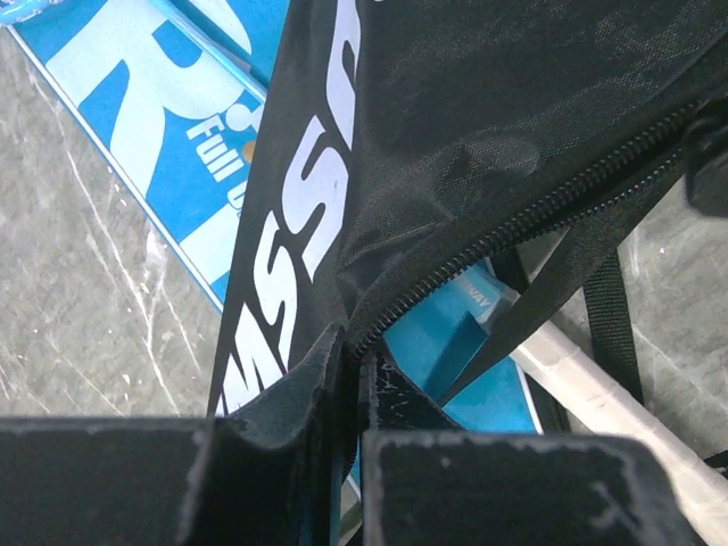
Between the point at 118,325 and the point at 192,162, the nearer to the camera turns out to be the point at 192,162.
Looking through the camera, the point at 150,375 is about 318 millimeters away.
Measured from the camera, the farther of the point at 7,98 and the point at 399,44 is the point at 7,98.
